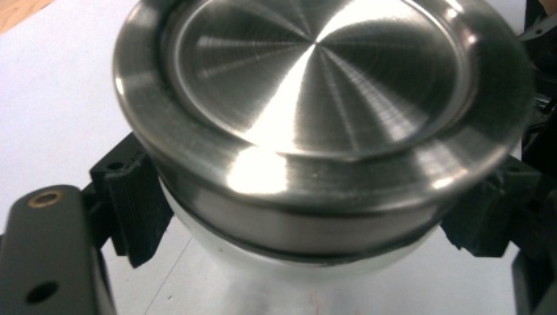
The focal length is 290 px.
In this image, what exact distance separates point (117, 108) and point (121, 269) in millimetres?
142

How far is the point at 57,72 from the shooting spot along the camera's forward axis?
0.275 m

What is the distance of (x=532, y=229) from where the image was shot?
0.067 metres

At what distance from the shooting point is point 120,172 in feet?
0.236

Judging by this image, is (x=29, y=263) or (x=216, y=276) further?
(x=216, y=276)

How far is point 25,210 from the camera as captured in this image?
0.063 m

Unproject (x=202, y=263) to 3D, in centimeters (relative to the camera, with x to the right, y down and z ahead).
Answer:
(-4.9, 6.8, 18.3)

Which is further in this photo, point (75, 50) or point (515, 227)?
point (75, 50)

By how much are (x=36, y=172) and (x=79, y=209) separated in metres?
0.210

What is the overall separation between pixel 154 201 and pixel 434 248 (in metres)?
0.182

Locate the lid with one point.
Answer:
(315,84)

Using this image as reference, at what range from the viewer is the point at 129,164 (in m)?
0.075

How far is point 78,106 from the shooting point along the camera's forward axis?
0.253m

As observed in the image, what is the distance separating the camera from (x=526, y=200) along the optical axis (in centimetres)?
7.1

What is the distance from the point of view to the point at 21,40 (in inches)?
11.89

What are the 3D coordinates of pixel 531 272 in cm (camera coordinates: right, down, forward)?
(5.7, 2.6, 6.4)

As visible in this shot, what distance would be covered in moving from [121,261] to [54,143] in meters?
0.124

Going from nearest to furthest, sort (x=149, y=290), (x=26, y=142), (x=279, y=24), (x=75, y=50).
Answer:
(x=279, y=24) < (x=149, y=290) < (x=26, y=142) < (x=75, y=50)
